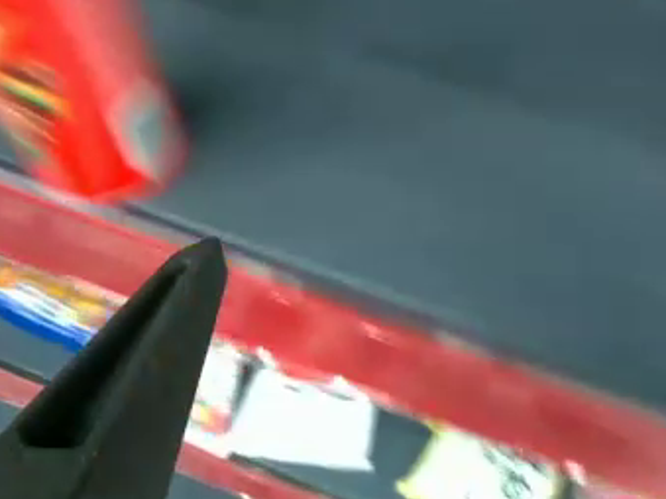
- Locate a red lip with one point. (Use null if it's out of view.)
- (x=441, y=382)
- Let me know the depth of the spot at pixel (x=423, y=215). Give it in cm.
- 28.8 cm
- Distance between the spot at pixel (x=236, y=87) and the spot at pixel (x=334, y=215) please
Give it in cm.
- 9.5 cm
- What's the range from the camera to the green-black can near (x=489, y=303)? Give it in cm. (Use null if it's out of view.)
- null
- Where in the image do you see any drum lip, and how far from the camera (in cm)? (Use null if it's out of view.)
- null
